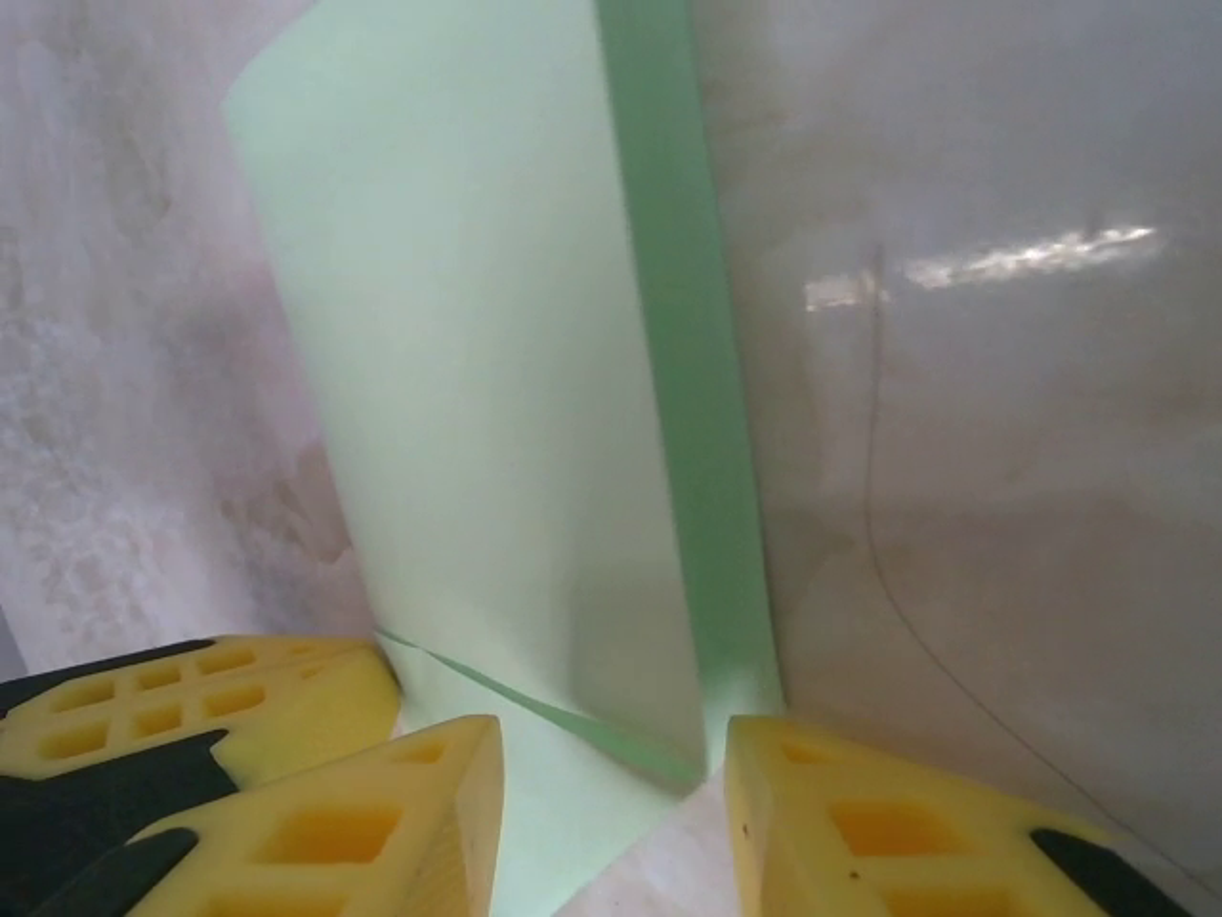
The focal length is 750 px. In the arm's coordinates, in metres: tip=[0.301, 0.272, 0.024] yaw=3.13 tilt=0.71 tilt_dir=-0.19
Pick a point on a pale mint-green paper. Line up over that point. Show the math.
Pale mint-green paper: pixel (478, 172)
Spot straight below the gripper: (668, 708)
Error right in the picture ≈ -0.030 m
Error up in the picture ≈ 0.068 m
Picture right, in the arm's axes = (cos(yaw), sin(yaw)) = (cos(3.13), sin(3.13)) = (-1.000, 0.012)
Picture up, in the arm's axes = (-sin(yaw), cos(yaw)) = (-0.012, -1.000)
Move = error right × picture right + error up × picture up = -0.030 × (-1.000, 0.012) + 0.068 × (-0.012, -1.000) = (0.029, -0.068) m
Goal = tip + move = (0.301, 0.272) + (0.029, -0.068) = (0.330, 0.204) m
Distance to move = √(0.029² + (-0.068)²) = 0.074 m
Lined up before the move (within 0.02 m)? 0.074 ≥ 0.02, so no
